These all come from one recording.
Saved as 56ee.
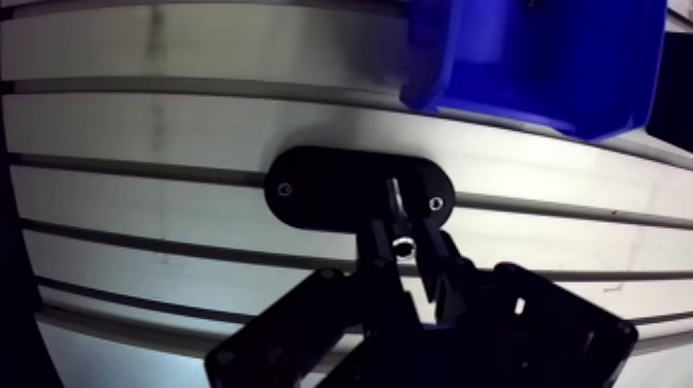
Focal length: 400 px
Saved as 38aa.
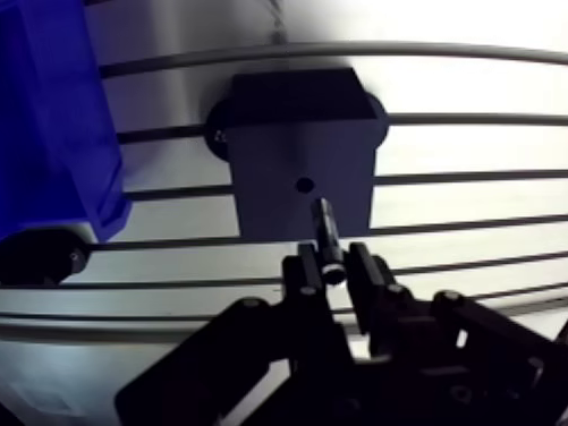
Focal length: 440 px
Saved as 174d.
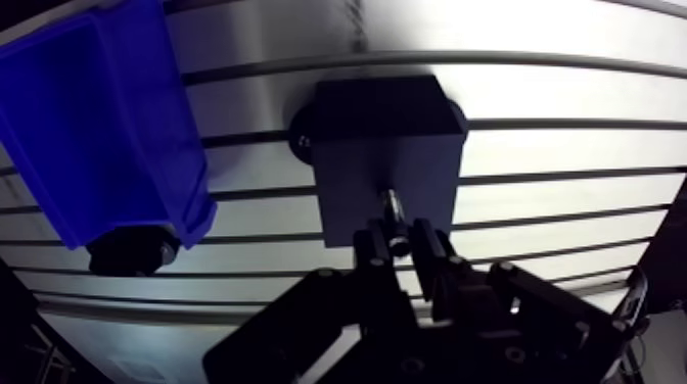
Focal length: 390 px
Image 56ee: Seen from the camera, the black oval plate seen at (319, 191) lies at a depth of 0.208 m.
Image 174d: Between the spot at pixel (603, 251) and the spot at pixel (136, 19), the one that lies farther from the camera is the spot at pixel (603, 251).
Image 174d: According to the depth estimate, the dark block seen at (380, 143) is 0.183 m from the camera.
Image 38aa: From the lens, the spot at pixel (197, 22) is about 0.233 m away.
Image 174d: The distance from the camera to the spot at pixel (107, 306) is 0.427 m.
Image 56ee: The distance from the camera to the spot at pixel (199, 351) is 0.254 m.
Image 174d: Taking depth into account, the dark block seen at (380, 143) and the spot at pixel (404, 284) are 0.223 m apart.
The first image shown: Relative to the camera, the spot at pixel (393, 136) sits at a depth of 0.210 m.
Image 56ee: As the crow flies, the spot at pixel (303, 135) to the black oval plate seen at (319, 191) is 0.031 m.
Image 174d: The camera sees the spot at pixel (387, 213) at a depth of 0.187 m.
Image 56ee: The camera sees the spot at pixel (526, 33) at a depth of 0.184 m.
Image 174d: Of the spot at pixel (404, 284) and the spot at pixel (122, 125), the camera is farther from the spot at pixel (404, 284).
